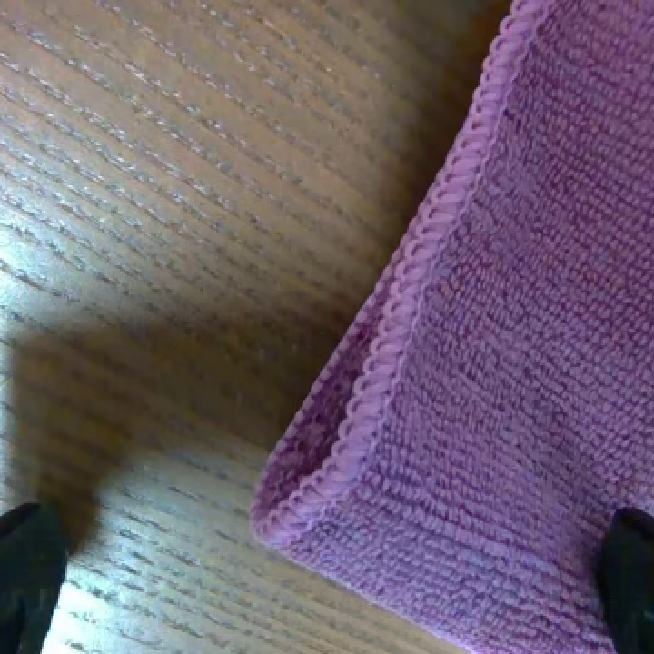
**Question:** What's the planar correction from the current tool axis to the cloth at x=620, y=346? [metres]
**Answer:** Move the gripper 0.050 m right and 0.027 m up.

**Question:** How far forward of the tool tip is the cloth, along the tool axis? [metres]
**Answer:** The cloth: 0.016 m.

